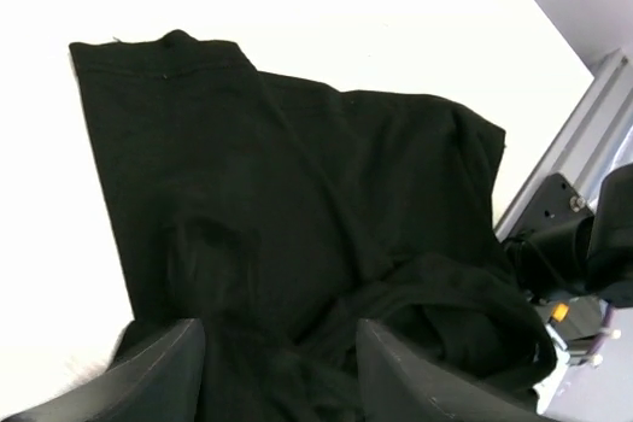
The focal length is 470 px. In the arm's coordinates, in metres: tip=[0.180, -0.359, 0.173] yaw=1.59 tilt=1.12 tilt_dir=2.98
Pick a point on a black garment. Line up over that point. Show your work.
Black garment: pixel (285, 209)
Spot straight below the gripper: (192, 351)
Error right in the picture ≈ 0.061 m
Error up in the picture ≈ 0.100 m
Picture right, in the arm's axes = (cos(yaw), sin(yaw)) = (cos(1.59), sin(1.59)) = (-0.019, 1.000)
Picture up, in the arm's axes = (-sin(yaw), cos(yaw)) = (-1.000, -0.019)
Move = error right × picture right + error up × picture up = 0.061 × (-0.019, 1.000) + 0.100 × (-1.000, -0.019) = (-0.101, 0.059) m
Target = tip + move = (0.180, -0.359) + (-0.101, 0.059) = (0.079, -0.300) m
Distance to move = √((-0.101)² + 0.059²) = 0.117 m
Lined up before the move (within 0.02 m)? 0.117 ≥ 0.02, so no
